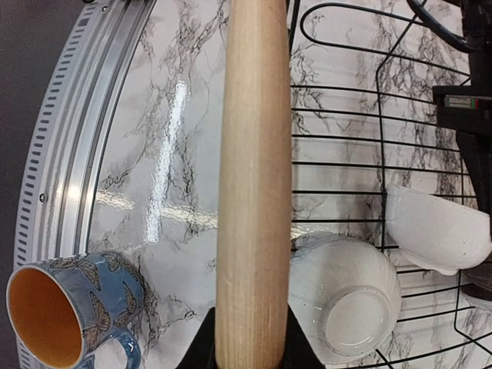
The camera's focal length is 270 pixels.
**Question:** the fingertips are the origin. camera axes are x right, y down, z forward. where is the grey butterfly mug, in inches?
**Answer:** -4.5, 1.2, 1.8

